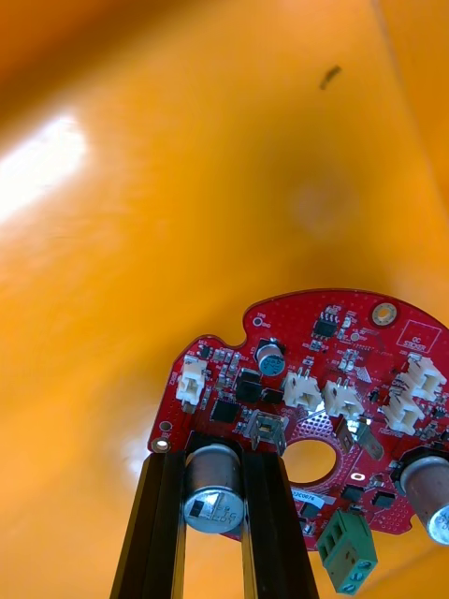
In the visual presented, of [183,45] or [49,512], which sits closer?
[183,45]

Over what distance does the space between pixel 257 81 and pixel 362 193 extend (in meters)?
0.048

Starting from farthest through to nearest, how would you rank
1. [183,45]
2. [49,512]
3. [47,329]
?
[49,512]
[47,329]
[183,45]

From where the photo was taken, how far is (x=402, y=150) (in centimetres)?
11.6

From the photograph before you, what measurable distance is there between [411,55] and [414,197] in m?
0.042

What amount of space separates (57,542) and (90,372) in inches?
3.19

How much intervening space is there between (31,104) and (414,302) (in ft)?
0.460

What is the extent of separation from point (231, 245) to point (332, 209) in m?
0.035

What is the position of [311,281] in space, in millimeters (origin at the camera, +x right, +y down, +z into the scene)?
(33, -3, 126)

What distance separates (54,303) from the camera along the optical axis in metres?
0.116

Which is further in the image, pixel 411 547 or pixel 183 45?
pixel 411 547

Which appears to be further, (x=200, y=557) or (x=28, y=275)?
(x=200, y=557)

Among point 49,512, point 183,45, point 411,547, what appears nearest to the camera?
point 183,45

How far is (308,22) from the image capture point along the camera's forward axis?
0.100 m

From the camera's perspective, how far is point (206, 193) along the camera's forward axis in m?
0.112

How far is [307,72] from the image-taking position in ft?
0.344

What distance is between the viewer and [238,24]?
0.098 m

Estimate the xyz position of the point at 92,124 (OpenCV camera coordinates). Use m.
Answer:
(-0.034, -0.046, 0.101)

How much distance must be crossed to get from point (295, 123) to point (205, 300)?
0.201 ft

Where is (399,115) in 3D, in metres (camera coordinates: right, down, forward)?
(0.057, -0.054, 0.112)

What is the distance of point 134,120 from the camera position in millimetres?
103

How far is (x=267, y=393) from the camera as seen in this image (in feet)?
0.327

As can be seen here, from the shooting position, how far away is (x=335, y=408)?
9.3 cm
